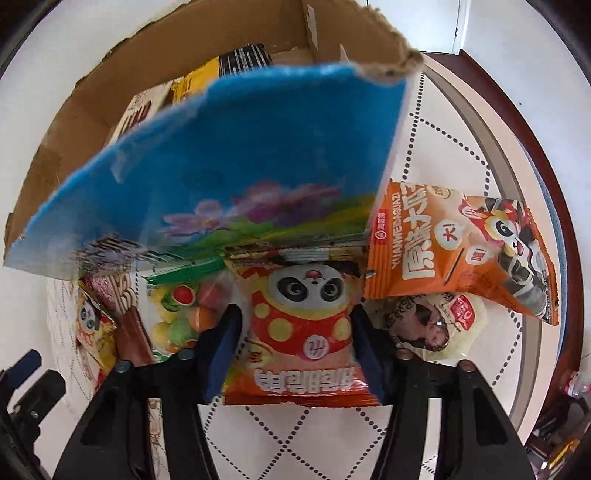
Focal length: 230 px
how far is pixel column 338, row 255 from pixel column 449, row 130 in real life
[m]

About 0.129 meters.

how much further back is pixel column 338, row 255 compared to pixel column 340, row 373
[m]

About 0.021 meters.

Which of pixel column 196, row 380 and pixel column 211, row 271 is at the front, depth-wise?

Pixel column 196, row 380.

